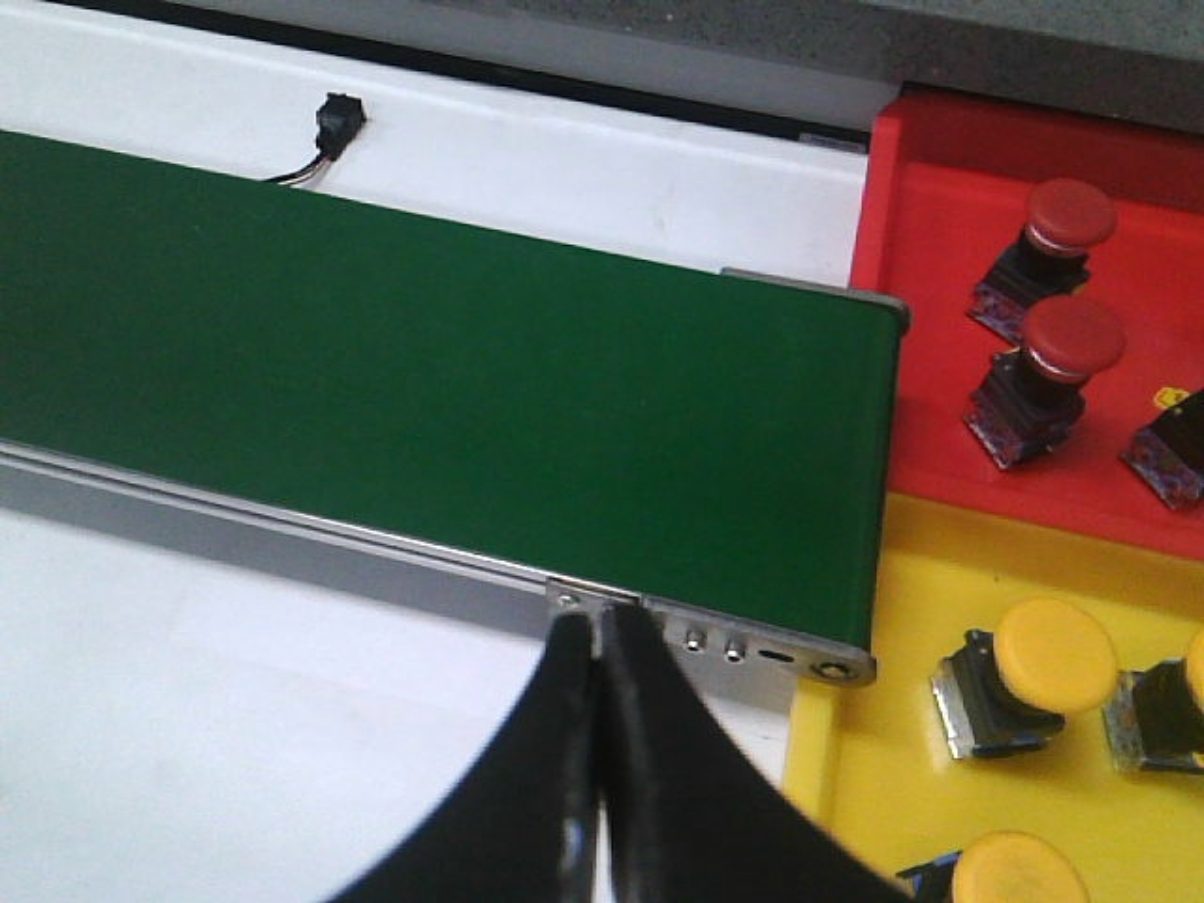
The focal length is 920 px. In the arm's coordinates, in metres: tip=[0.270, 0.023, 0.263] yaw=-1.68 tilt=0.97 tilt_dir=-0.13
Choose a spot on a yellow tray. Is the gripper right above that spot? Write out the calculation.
Yellow tray: pixel (871, 772)
Spot straight below the gripper: below the image
Gap right in the image: about 0.100 m
Gap up in the image: about 0.054 m
Image right, in the arm's axes = (cos(yaw), sin(yaw)) = (cos(-1.68), sin(-1.68)) = (-0.109, -0.994)
Image up, in the arm's axes = (-sin(yaw), cos(yaw)) = (0.994, -0.109)
Move = gap right * image right + gap up * image up = 0.100 * (-0.109, -0.994) + 0.054 * (0.994, -0.109) = (0.043, -0.105) m
New position = tip + move = (0.270, 0.023) + (0.043, -0.105) = (0.313, -0.082) m
Length of the move = sqrt(0.043^2 + (-0.105)^2) = 0.113 m
Lined up (within 0.02 m)? 0.113 >= 0.02, so no
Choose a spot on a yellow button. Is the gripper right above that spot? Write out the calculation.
Yellow button: pixel (1056, 657)
Spot straight below the gripper: below the image
Gap right in the image: about 0.141 m
Gap up in the image: about 0.069 m
Image right, in the arm's axes = (cos(yaw), sin(yaw)) = (cos(-1.68), sin(-1.68)) = (-0.109, -0.994)
Image up, in the arm's axes = (-sin(yaw), cos(yaw)) = (0.994, -0.109)
Move = gap right * image right + gap up * image up = 0.141 * (-0.109, -0.994) + 0.069 * (0.994, -0.109) = (0.053, -0.148) m
New position = tip + move = (0.270, 0.023) + (0.053, -0.148) = (0.323, -0.125) m
Length of the move = sqrt(0.053^2 + (-0.148)^2) = 0.157 m
Lined up (within 0.02 m)? 0.157 >= 0.02, so no
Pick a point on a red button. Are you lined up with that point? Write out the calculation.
Red button: pixel (1073, 215)
Spot straight below the gripper: below the image
Gap right in the image: about 0.202 m
Gap up in the image: about 0.261 m
Image right, in the arm's axes = (cos(yaw), sin(yaw)) = (cos(-1.68), sin(-1.68)) = (-0.109, -0.994)
Image up, in the arm's axes = (-sin(yaw), cos(yaw)) = (0.994, -0.109)
Move = gap right * image right + gap up * image up = 0.202 * (-0.109, -0.994) + 0.261 * (0.994, -0.109) = (0.237, -0.229) m
New position = tip + move = (0.270, 0.023) + (0.237, -0.229) = (0.507, -0.206) m
Length of the move = sqrt(0.237^2 + (-0.229)^2) = 0.330 m
Lined up (within 0.02 m)? 0.330 >= 0.02, so no
